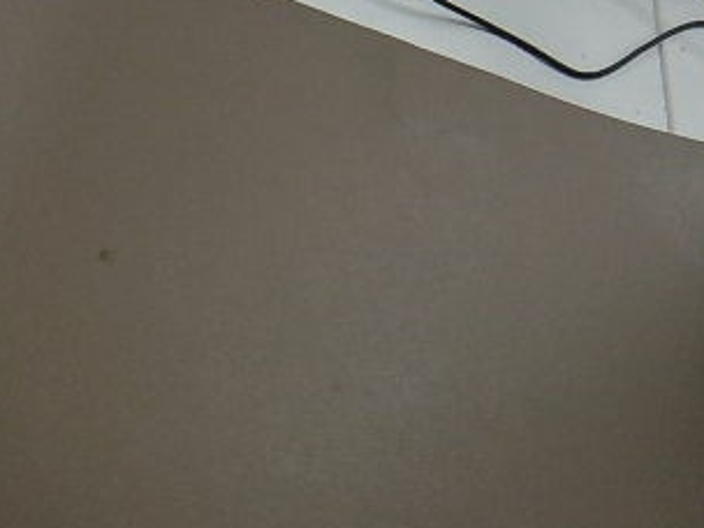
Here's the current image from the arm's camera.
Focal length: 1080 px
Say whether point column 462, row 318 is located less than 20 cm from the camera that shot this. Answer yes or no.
No
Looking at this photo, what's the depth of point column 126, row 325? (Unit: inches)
~10.5 in
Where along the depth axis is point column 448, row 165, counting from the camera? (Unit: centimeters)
~34.5 cm
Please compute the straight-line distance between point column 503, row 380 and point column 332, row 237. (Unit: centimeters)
~6.3 cm
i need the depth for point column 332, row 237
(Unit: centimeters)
~31.0 cm
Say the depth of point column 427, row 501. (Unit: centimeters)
~28.0 cm
